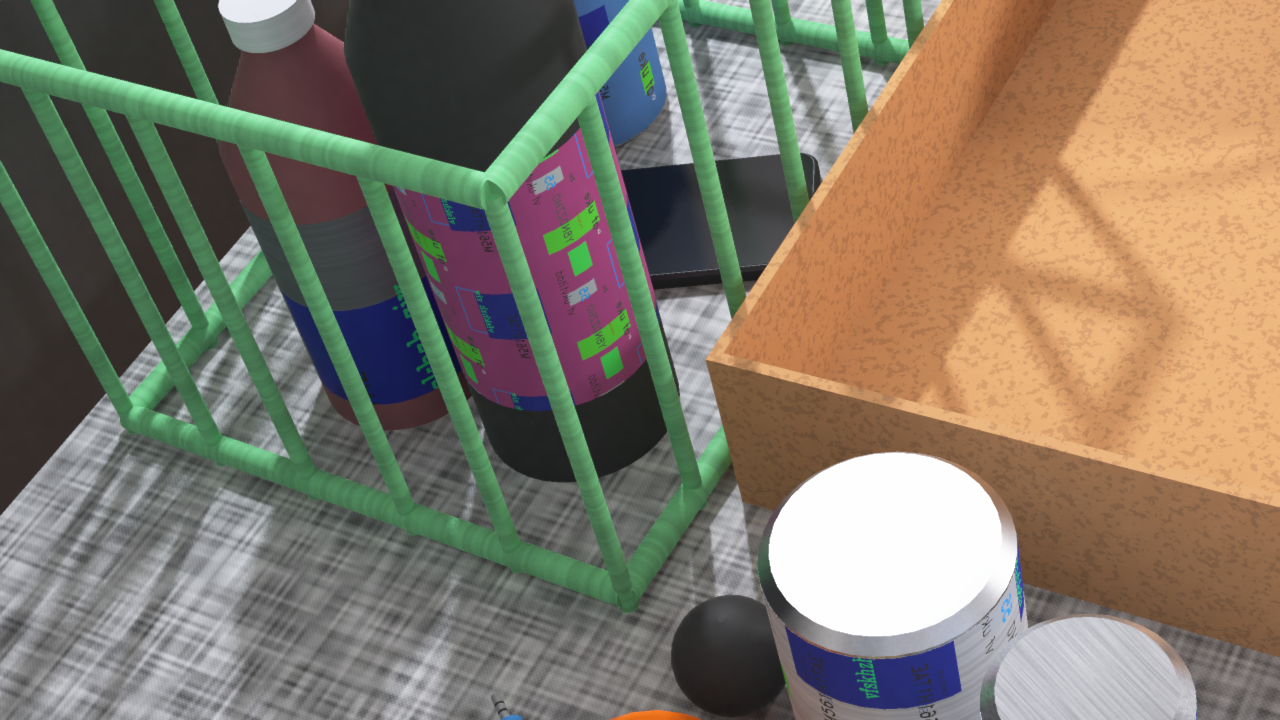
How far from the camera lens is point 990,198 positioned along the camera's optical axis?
85.5 centimetres

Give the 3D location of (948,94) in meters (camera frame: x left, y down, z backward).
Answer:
(-0.122, -0.105, -0.848)

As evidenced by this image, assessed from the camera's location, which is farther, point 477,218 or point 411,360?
point 411,360

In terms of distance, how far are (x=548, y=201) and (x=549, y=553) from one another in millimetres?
133

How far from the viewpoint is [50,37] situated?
777 mm

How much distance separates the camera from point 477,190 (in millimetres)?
613

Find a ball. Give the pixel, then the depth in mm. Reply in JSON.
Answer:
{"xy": [727, 657], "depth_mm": 686}

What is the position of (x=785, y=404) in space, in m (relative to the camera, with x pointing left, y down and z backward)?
(-0.049, 0.015, -0.720)

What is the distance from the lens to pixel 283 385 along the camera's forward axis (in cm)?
86.7

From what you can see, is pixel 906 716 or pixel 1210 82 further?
pixel 1210 82

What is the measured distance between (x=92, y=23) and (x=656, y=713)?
466 millimetres

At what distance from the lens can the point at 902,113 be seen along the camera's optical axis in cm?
81.2

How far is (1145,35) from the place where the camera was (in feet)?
2.969

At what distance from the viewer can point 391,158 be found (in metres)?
0.629

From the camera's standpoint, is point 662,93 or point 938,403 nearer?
point 938,403

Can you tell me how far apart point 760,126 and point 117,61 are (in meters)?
0.292

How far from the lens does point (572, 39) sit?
0.688 metres

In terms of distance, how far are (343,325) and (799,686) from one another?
25.5 centimetres
